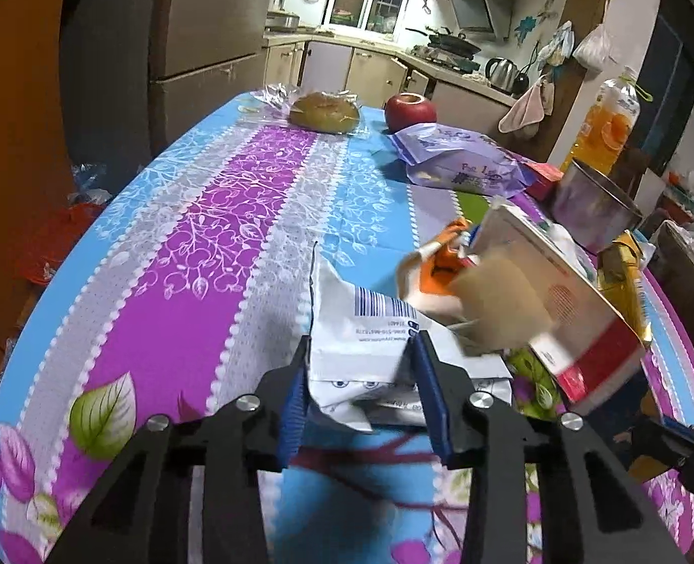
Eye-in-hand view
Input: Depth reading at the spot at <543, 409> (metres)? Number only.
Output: 0.158
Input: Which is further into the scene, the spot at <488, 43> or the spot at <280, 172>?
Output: spot at <488, 43>
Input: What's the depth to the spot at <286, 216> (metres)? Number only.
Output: 0.240
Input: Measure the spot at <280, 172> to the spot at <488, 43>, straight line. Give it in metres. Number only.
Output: 2.298
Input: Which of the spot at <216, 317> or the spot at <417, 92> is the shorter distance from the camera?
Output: spot at <216, 317>
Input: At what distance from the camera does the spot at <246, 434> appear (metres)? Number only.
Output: 0.070
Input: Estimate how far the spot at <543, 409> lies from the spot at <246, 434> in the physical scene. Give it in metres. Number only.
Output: 0.182
